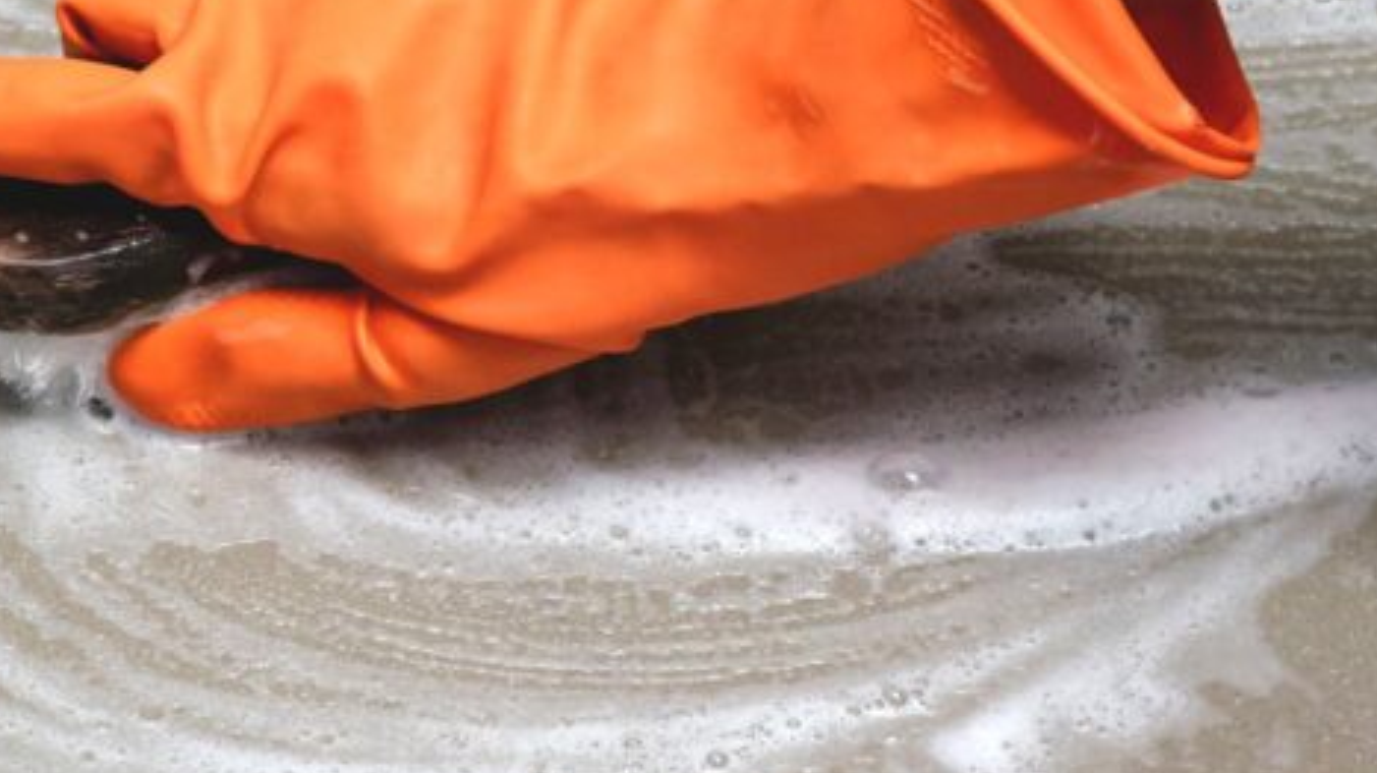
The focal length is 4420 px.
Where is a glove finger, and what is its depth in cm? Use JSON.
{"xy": [314, 361], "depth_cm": 81.3}
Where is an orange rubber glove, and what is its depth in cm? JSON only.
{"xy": [585, 98], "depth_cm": 79.6}
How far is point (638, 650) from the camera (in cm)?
81.8
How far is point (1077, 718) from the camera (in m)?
0.813
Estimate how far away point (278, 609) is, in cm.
81.7
